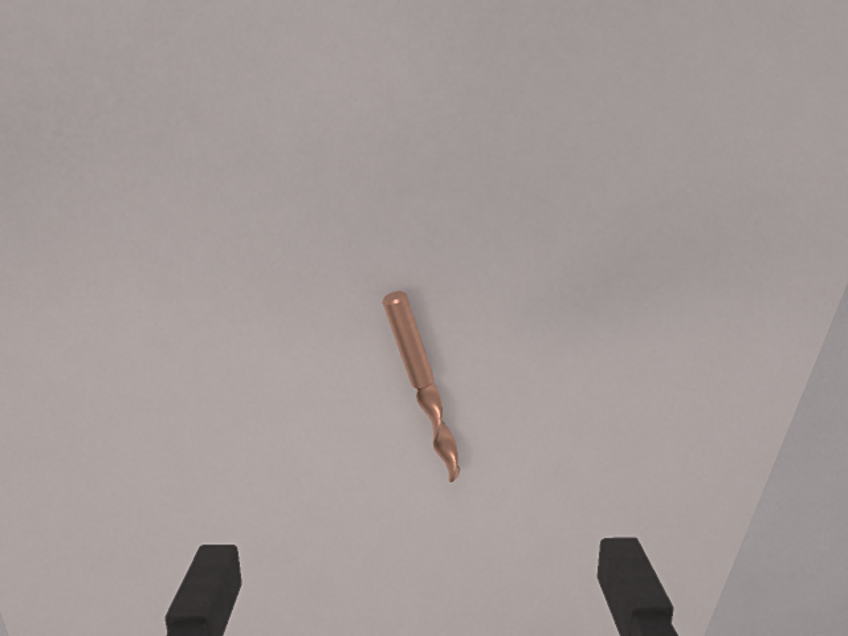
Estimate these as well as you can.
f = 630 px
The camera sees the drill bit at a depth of 0.249 metres.
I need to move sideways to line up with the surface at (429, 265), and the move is 0.005 metres to the right.
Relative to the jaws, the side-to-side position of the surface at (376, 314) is 0.016 metres to the left.
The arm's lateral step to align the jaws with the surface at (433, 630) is 0.008 metres to the right.
